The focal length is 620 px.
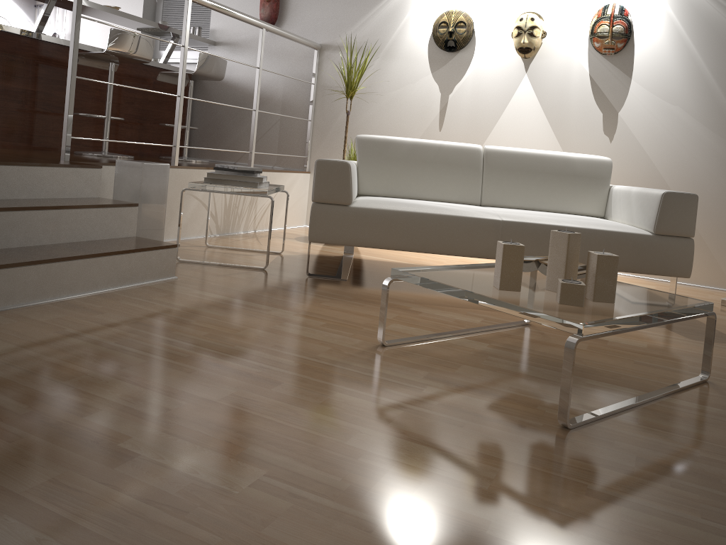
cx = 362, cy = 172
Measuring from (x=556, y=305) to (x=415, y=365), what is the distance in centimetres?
46

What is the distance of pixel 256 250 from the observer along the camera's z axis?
3618mm

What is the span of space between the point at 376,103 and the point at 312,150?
0.68 meters

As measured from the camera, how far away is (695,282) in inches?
151

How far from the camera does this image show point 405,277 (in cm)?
197

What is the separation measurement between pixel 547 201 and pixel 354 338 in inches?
70.1

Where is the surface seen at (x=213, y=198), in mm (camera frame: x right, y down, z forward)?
(-976, 164, 4041)

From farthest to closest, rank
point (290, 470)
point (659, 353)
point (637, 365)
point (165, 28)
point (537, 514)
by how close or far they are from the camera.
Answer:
point (165, 28) > point (659, 353) > point (637, 365) > point (290, 470) > point (537, 514)

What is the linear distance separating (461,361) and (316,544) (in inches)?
40.9

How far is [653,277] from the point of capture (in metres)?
3.95

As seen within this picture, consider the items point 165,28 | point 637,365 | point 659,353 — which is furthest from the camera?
point 165,28

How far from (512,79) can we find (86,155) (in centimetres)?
296

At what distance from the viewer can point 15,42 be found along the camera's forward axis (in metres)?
4.08

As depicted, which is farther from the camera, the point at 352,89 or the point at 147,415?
the point at 352,89

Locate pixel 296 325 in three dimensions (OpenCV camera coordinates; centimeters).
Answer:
(-23, 53, 215)

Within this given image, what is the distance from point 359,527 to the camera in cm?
101

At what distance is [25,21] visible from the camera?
259 inches

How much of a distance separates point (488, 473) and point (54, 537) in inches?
30.4

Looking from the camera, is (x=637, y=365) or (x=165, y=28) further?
(x=165, y=28)

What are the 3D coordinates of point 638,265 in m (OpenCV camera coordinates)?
(1.26, 0.42, 2.84)

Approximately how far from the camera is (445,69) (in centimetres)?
460

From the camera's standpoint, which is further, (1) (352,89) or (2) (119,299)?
(1) (352,89)

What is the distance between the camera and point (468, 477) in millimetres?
1202
